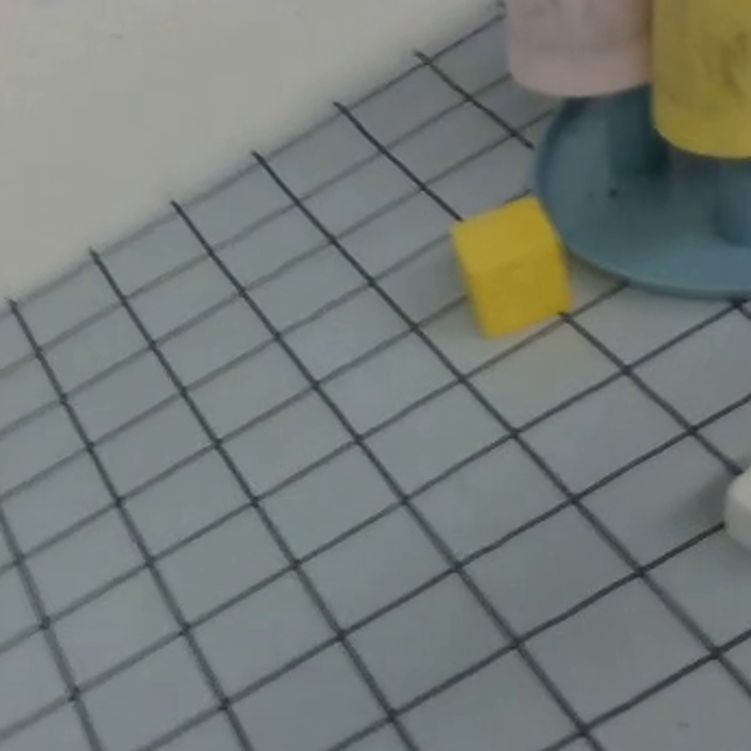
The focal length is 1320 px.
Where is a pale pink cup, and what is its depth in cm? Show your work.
Pixel: (576, 40)
Edge pixels: (508, 42), (650, 42)
Span in the image = 650 − 508 = 142 px
Physical span ≈ 5.6 cm
Depth = focal length × physical span / span in the image = 1320 × 5.6 / 142 = 52.1 cm
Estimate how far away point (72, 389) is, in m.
0.651
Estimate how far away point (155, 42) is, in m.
0.657
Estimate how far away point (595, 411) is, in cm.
52.9
